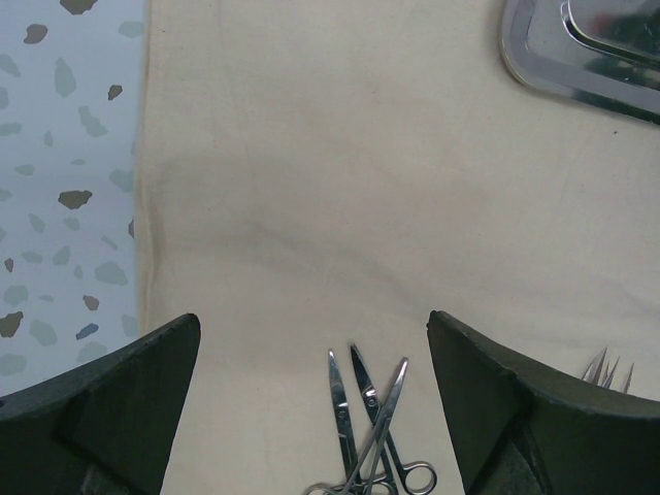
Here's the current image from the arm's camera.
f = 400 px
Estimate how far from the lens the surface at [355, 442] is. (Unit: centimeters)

28.5 cm.

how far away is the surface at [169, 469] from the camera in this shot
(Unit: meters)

0.278 m.

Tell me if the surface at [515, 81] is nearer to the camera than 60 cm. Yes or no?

Yes.

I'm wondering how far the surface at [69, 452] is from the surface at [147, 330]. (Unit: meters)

0.193 m.

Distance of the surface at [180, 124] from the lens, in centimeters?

22.9 cm.

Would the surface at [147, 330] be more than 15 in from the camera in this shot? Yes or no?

No.

